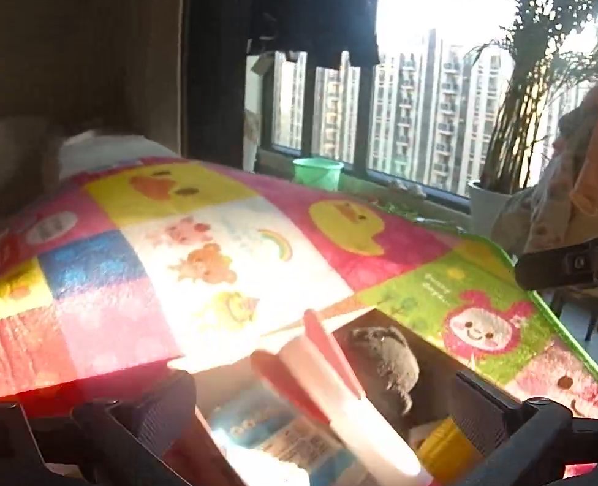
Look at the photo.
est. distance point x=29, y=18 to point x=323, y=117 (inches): 100
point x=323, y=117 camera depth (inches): 137
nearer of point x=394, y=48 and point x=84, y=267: point x=84, y=267
